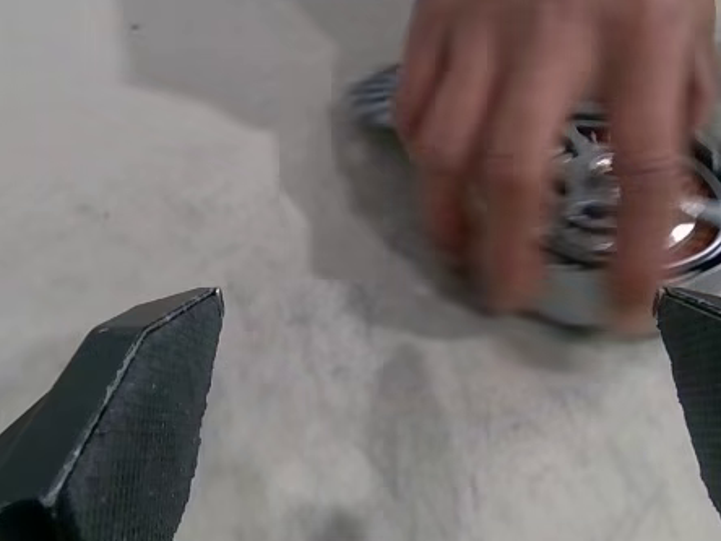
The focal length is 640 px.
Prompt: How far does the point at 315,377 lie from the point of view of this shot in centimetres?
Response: Roughly 20.0 centimetres.

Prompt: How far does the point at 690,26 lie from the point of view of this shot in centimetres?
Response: Roughly 17.7 centimetres.

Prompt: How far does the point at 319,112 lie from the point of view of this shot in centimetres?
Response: Roughly 30.0 centimetres.

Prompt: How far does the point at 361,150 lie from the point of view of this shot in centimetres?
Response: Roughly 27.7 centimetres.

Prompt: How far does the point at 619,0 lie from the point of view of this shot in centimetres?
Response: Roughly 17.0 centimetres.

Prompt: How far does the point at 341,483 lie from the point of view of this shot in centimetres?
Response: Roughly 17.7 centimetres.

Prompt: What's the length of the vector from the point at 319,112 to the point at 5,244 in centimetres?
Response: Roughly 14.3 centimetres.

